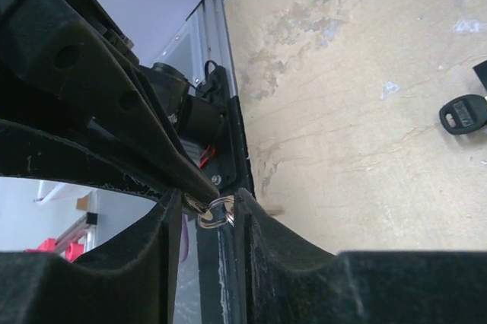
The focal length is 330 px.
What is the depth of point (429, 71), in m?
0.269
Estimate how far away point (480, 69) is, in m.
0.216
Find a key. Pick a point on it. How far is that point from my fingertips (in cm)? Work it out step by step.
Where the fingertips would meet: pixel (207, 193), depth ≈ 15.0 cm
Key: pixel (466, 112), depth ≈ 22.4 cm
Ahead = object depth - fingertip depth = 22.4 - 15.0 = 7.4 cm
Right of the fingertips ≈ 17.7 cm
Down from the fingertips ≈ -4.7 cm
Distance = √(ahead² + right² + down²) = √(7.4² + 17.7² + (-4.7)²) = 19.8 cm
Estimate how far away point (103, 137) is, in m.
0.127
